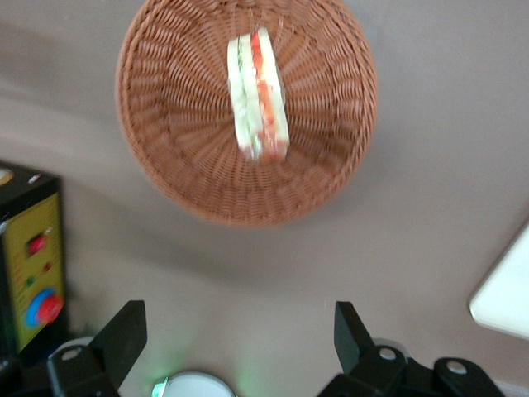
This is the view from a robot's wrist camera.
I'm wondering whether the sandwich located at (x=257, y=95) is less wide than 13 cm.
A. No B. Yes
B
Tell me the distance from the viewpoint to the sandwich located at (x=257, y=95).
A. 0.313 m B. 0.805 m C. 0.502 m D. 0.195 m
A
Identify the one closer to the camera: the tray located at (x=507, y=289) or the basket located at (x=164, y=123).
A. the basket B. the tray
A
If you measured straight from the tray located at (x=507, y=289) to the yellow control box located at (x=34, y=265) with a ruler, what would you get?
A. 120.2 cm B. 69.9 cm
B
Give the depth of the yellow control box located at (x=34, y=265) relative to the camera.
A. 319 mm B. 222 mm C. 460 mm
C
